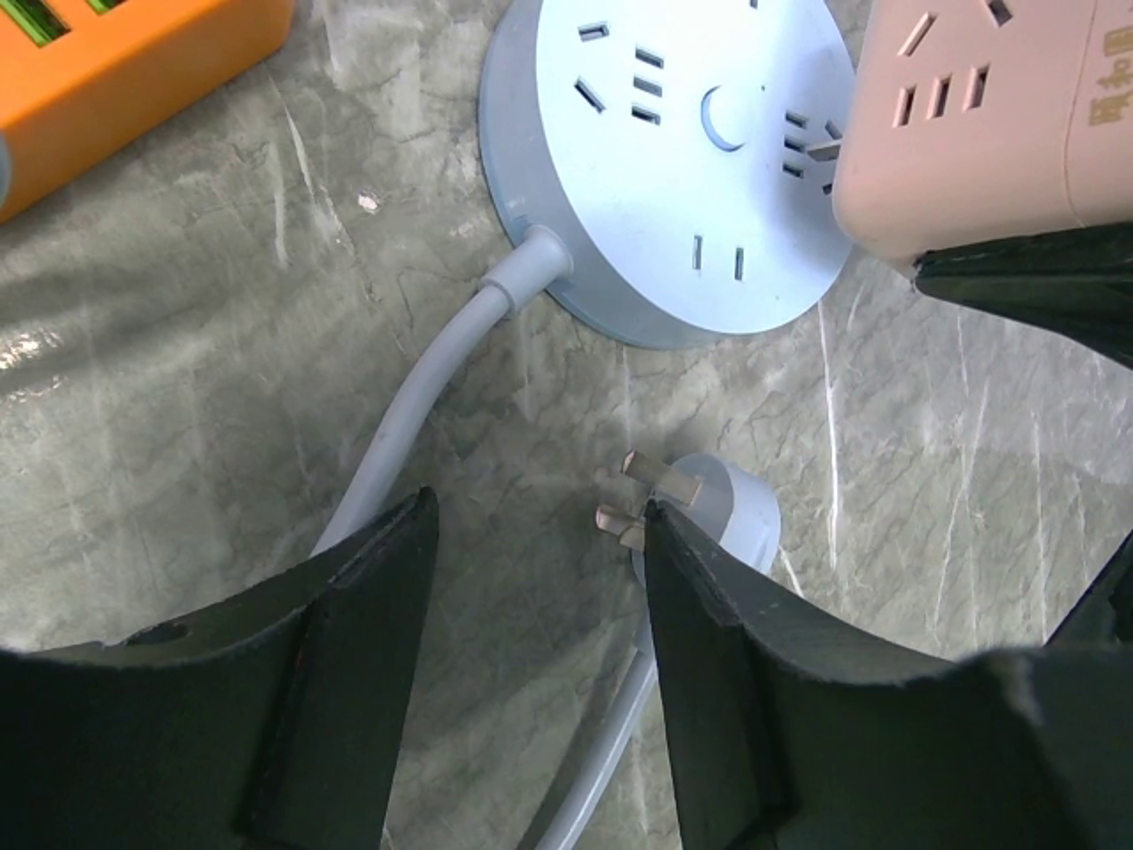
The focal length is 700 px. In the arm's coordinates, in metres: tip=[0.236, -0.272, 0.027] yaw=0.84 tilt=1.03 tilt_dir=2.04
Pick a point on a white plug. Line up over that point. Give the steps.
White plug: at (712, 507)
Where the gripper would land: (503, 507)
Error right in the image ≈ 0.040 m
Error up in the image ≈ 0.001 m
Image right, in the arm's axes = (cos(yaw), sin(yaw)) = (cos(0.84), sin(0.84)) = (0.667, 0.745)
Image up, in the arm's axes = (-sin(yaw), cos(yaw)) = (-0.745, 0.667)
Move = error right * image right + error up * image up = 0.040 * (0.667, 0.745) + 0.001 * (-0.745, 0.667) = (0.026, 0.030) m
New position = tip + move = (0.236, -0.272) + (0.026, 0.030) = (0.262, -0.242) m
Distance to move = sqrt(0.026^2 + 0.030^2) = 0.040 m
Lined up to begin with (within 0.02 m)? 0.040 >= 0.02, so no
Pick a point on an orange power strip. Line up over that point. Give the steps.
Orange power strip: at (124, 54)
Where the gripper would land: (503, 507)
Error right in the image ≈ -0.078 m
Error up in the image ≈ 0.069 m
Image right, in the arm's axes = (cos(yaw), sin(yaw)) = (cos(0.84), sin(0.84)) = (0.667, 0.745)
Image up, in the arm's axes = (-sin(yaw), cos(yaw)) = (-0.745, 0.667)
Move = error right * image right + error up * image up = -0.078 * (0.667, 0.745) + 0.069 * (-0.745, 0.667) = (-0.103, -0.012) m
New position = tip + move = (0.236, -0.272) + (-0.103, -0.012) = (0.133, -0.284) m
Distance to move = sqrt((-0.103)^2 + (-0.012)^2) = 0.104 m
Lined up to begin with (within 0.02 m)? 0.104 >= 0.02, so no
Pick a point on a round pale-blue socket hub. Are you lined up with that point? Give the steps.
Round pale-blue socket hub: at (682, 151)
Where the gripper would land: (503, 507)
Error right in the image ≈ 0.027 m
Error up in the image ≈ 0.079 m
Image right, in the arm's axes = (cos(yaw), sin(yaw)) = (cos(0.84), sin(0.84)) = (0.667, 0.745)
Image up, in the arm's axes = (-sin(yaw), cos(yaw)) = (-0.745, 0.667)
Move = error right * image right + error up * image up = 0.027 * (0.667, 0.745) + 0.079 * (-0.745, 0.667) = (-0.041, 0.073) m
New position = tip + move = (0.236, -0.272) + (-0.041, 0.073) = (0.195, -0.199) m
Distance to move = sqrt((-0.041)^2 + 0.073^2) = 0.084 m
Lined up (within 0.02 m)? 0.084 >= 0.02, so no
